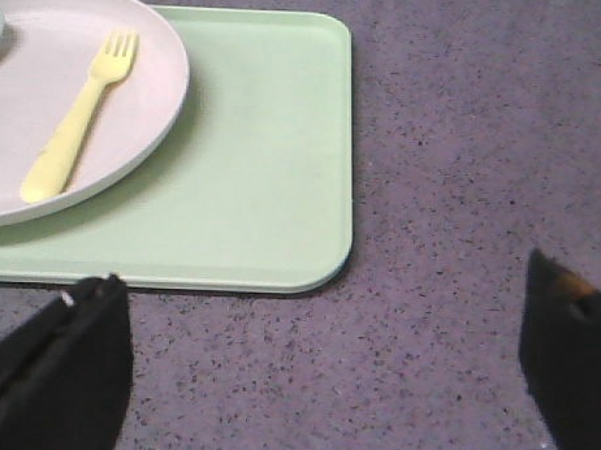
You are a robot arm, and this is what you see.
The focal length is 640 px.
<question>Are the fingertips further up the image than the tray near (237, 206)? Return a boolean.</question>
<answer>False.</answer>
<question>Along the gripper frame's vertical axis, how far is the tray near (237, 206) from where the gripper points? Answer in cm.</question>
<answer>Go 9.2 centimeters down.</answer>
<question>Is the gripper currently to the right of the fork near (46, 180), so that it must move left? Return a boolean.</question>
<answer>True</answer>
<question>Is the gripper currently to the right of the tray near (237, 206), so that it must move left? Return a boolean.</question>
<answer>True</answer>
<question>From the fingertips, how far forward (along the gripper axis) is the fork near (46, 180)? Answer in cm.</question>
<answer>Something like 25.0 centimeters.</answer>
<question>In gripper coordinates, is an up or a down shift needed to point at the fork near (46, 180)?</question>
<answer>Go down.</answer>
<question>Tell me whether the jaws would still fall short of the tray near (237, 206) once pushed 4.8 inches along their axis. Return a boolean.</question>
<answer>True</answer>
